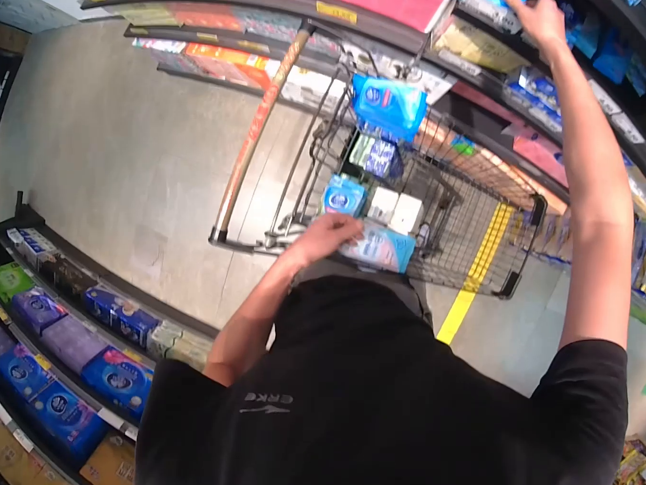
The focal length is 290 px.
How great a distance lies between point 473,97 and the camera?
2.532 feet

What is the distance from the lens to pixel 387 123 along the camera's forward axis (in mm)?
577

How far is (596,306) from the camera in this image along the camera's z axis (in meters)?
0.158

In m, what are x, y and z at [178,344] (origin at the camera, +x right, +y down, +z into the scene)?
(-0.722, 0.478, 1.246)

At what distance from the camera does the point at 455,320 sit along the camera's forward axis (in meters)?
1.420

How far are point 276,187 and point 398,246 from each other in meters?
0.880

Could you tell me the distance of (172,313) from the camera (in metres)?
1.467

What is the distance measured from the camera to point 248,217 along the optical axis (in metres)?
1.372

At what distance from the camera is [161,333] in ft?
4.113

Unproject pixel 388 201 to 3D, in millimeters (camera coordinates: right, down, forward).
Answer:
(146, -93, 648)

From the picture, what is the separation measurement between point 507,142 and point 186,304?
1.707m

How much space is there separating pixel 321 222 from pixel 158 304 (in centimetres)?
144.8

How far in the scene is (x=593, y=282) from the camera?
0.551 feet

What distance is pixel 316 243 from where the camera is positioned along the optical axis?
45.2 centimetres

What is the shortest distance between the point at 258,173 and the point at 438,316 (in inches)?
45.49

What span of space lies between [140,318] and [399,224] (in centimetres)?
135.8

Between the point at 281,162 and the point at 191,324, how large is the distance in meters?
0.962

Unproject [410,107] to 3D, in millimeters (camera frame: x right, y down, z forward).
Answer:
(169, -276, 533)
